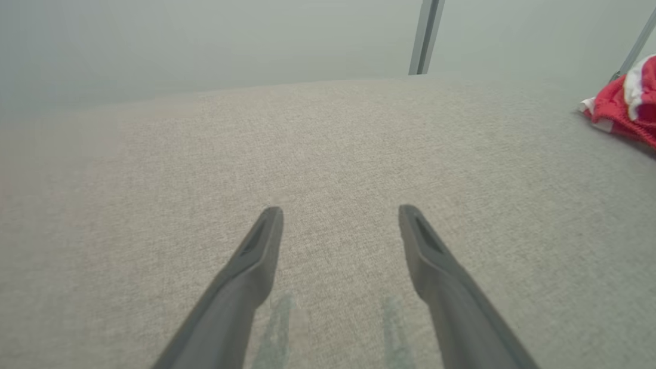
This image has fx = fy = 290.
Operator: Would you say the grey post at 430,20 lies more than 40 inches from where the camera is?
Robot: No.
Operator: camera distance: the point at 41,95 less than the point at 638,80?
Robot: No.
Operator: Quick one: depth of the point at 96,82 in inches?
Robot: 21.4 inches.
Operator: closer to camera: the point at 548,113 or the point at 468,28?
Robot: The point at 548,113.
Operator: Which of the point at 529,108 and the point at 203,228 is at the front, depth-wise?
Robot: Looks like the point at 203,228.
